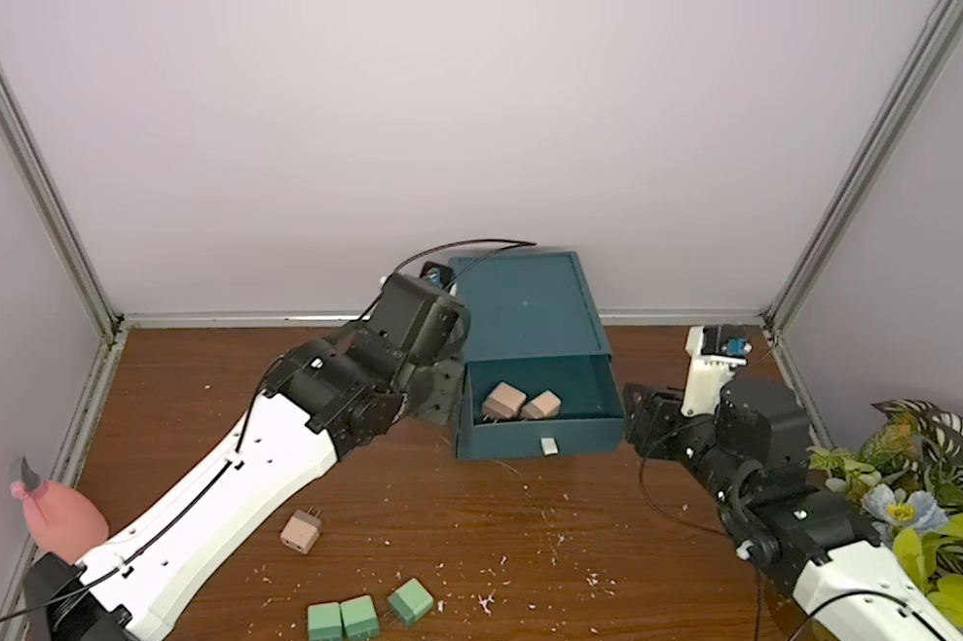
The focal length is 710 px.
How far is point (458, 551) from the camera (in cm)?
96.1
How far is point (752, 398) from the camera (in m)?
0.586
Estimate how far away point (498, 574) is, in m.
0.938
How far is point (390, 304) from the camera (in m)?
0.557
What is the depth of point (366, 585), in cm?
92.5
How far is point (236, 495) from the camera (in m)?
0.473
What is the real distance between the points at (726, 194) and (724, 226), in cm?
5.0
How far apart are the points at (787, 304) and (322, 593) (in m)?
0.916
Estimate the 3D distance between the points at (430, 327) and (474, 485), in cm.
50.4
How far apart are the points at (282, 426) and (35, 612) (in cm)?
19.5
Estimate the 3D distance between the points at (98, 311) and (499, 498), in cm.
76.1
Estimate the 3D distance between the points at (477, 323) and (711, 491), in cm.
38.0
